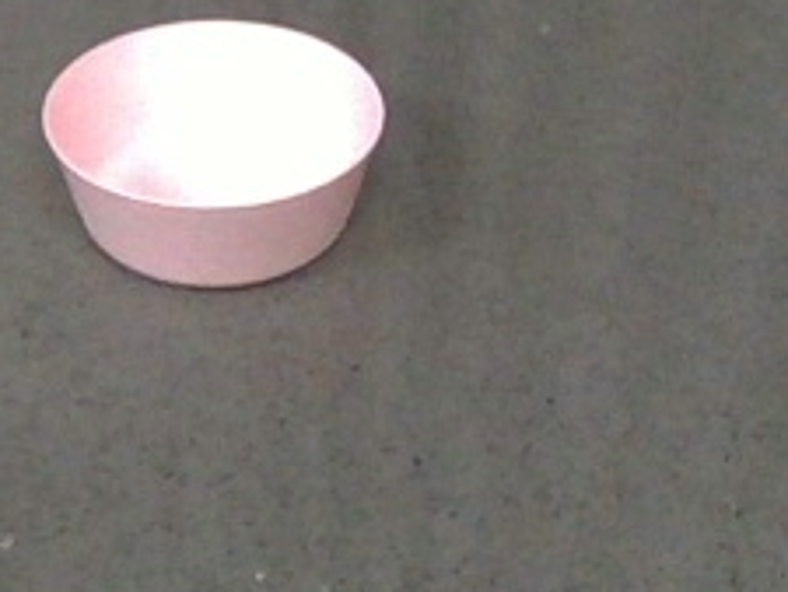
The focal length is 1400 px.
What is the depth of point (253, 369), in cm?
44.9
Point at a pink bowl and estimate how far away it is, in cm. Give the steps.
Pixel: (211, 138)
Opposite edges: (54, 154), (369, 154)
Size in pixels = 369 - 54 = 315 px
Actual size ~ 11.1 cm
Distance = focal length * actual size / size in pixels = 1400 * 11.1 / 315 = 49.3 cm
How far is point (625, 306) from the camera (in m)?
0.475
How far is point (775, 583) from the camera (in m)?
0.377
